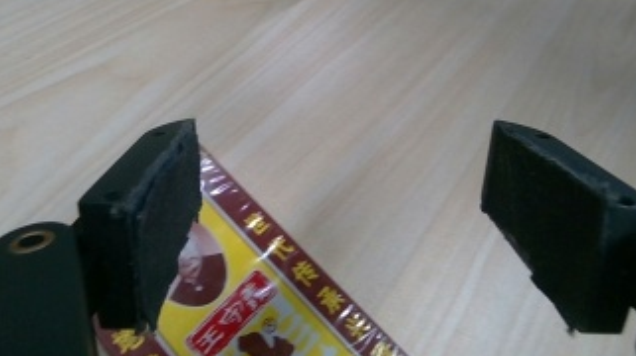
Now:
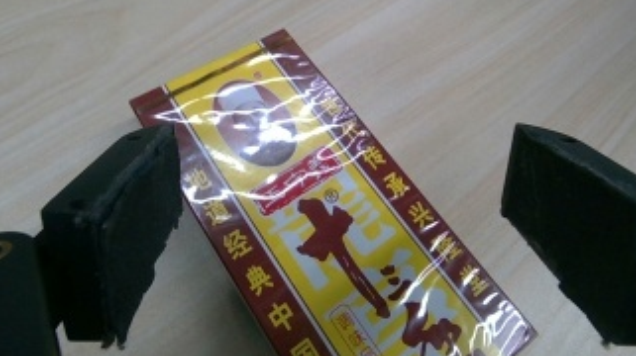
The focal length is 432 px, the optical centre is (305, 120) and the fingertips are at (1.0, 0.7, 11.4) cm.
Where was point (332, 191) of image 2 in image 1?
[270, 320]
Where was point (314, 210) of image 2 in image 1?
[254, 346]
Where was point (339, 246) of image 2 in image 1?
out of view
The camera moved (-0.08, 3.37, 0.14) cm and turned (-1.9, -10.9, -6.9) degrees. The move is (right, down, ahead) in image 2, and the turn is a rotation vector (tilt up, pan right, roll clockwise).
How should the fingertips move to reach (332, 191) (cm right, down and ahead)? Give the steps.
In image 1: (270, 320)
Lens distortion: small
Without the rotation = (270, 320) rotated by (1.9, 10.9, 6.9) degrees = (330, 302)
Parallax in y = 302 - 191 = 111 px
Pixels from centre = 302 - 120 = 182 px
Depth = (focal length * move down - pixels from centre * move ahead) / parallax = (432 * 3.37 - 182 * 0.14) / 111 = (1455.84 - 25.48) / 111 = 1430.36 / 111 = 12.9 cm
Right of the camera = (x - centre x) * depth / focal length = (332 - 305) * 12.9 / 432 = 0.8 cm
Down from the camera = (y - centre y) * depth / focal length = (191 - 120) * 12.9 / 432 = 2.1 cm
From the fingertips = (right, down, depth) - fingertips = (0.8, 2.1, 12.9) - (1.0, 0.7, 11.4) = (-0.2, 1.4, 1.5) cm
Would the fingertips close on that exact spot? maybe
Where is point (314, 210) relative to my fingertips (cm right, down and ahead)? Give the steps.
In image 1: (254, 346)
Lens distortion: small
Without the rotation = (254, 346) rotated by (1.9, 10.9, 6.9) degrees = (311, 323)
Parallax in y = 323 - 210 = 113 px
Pixels from centre = 323 - 120 = 203 px
Depth = (focal length * move down - pixels from centre * move ahead) / parallax = (432 * 3.37 - 203 * 0.14) / 113 = (1455.84 - 28.42) / 113 = 1427.42 / 113 = 12.6 cm
Right of the camera = (x - centre x) * depth / focal length = (314 - 305) * 12.6 / 432 = 0.3 cm
Down from the camera = (y - centre y) * depth / focal length = (210 - 120) * 12.6 / 432 = 2.6 cm
From the fingertips = (right, down, depth) - fingertips = (0.3, 2.6, 12.6) - (1.0, 0.7, 11.4) = (-0.7, 1.9, 1.2) cm
Would the fingertips close on that exact spot? no
